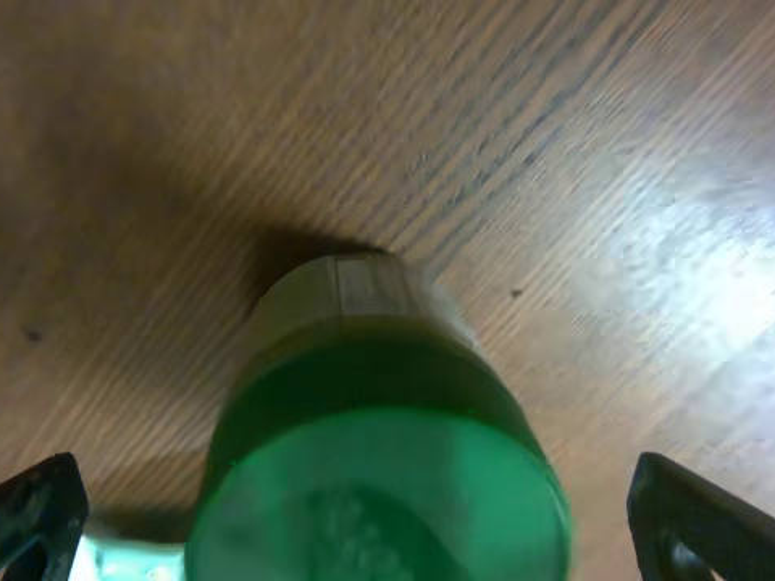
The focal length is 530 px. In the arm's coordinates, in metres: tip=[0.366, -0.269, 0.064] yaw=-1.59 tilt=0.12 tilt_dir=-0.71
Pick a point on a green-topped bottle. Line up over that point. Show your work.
Green-topped bottle: pixel (368, 380)
Where the gripper would land: (359, 480)
Gap right in the picture ≈ 0.002 m
Gap up in the picture ≈ 0.023 m
Picture right, in the arm's axes = (cos(yaw), sin(yaw)) = (cos(-1.59), sin(-1.59)) = (-0.019, -1.000)
Picture up, in the arm's axes = (-sin(yaw), cos(yaw)) = (1.000, -0.019)
Move = gap right × picture right + gap up × picture up = 0.002 × (-0.019, -1.000) + 0.023 × (1.000, -0.019) = (0.023, -0.002) m
Goal = tip + move = (0.366, -0.269) + (0.023, -0.002) = (0.389, -0.271) m
Length of the move = √(0.023² + (-0.002)²) = 0.023 m
Lined up already (within 0.02 m)? 0.023 ≥ 0.02, so no
